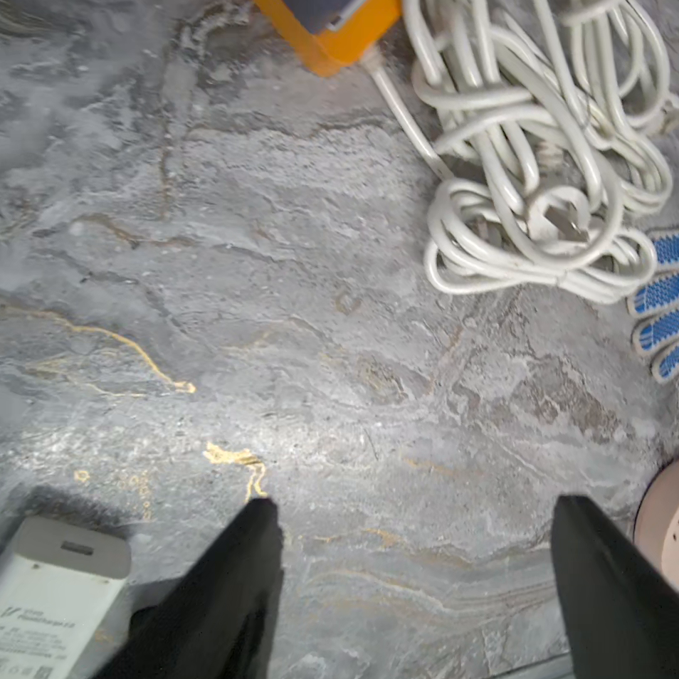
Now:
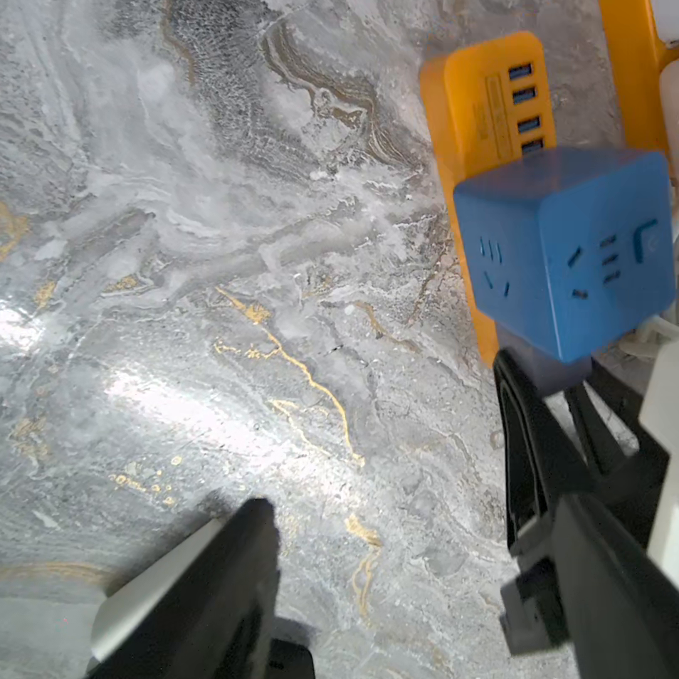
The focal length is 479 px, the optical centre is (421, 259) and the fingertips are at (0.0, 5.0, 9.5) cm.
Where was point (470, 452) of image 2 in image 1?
[319, 328]
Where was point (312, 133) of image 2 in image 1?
out of view
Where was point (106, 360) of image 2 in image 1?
out of view
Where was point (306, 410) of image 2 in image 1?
[86, 360]
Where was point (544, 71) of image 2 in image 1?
out of view
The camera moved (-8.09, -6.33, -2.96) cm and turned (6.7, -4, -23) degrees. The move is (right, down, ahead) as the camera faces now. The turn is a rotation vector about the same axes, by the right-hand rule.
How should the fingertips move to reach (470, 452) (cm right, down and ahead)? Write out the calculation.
Match in image 1: (319, 328)
Lens distortion: small
Without the rotation = (319, 328) rotated by (-6.7, 4, 23) degrees = (321, 344)
Parallax in x = 321 − 470 = -149 px
Pixels from centre = 321 − 421 = -100 px
Depth = (focal length × move right − pixels from centre × move ahead) / parallax = (479 × (-8.09) − (-100) × (-2.96)) / (-149) = (-3875.11 − 296) / (-149) = -4171.11 / (-149) = 28.0 cm
Right of the camera ≈ 2.9 cm
Down from the camera ≈ 10.6 cm
Offset = (right, down, depth) − fingertips = (2.9, 10.6, 28.0) − (0.0, 5.0, 9.5) = (2.9, 5.6, 18.5) cm
Between the fingers? no
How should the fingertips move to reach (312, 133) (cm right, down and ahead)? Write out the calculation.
Match in image 1: out of view, so can't triangulate
Depth by eye ≈ 21.4 cm
Right of the camera ≈ -4.9 cm
Down from the camera ≈ -5.3 cm
Offset = (right, down, depth) − fingertips = (-4.9, -5.3, 21.4) − (0.0, 5.0, 9.5) = (-4.9, -10.3, 11.9) cm
Between the fingers? no
